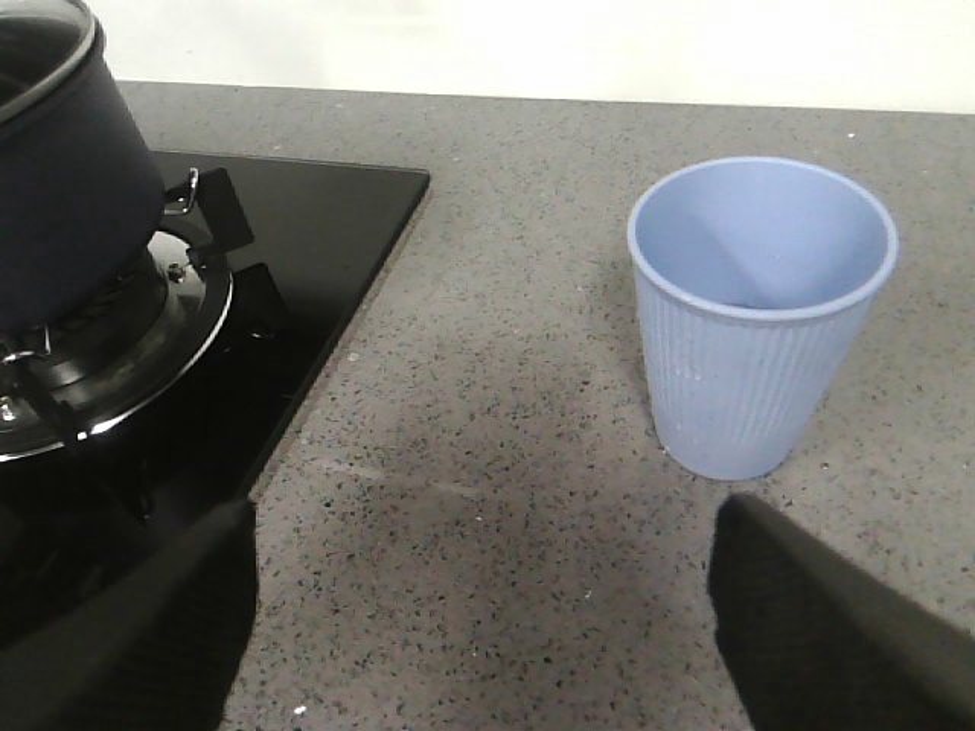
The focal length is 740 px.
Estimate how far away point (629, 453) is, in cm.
31.6
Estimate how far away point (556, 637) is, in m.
0.267
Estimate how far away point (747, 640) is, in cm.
10.2
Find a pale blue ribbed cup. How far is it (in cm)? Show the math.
Location: (764, 255)
Opposite edges: (656, 430), (805, 163)
Size in pixels = sqrt((805 - 656)**2 + (430 - 163)**2) = 306 px
Real size ~ 11.4 cm
Depth = focal length * real size / size in pixels = 740 * 11.4 / 306 = 27.6 cm
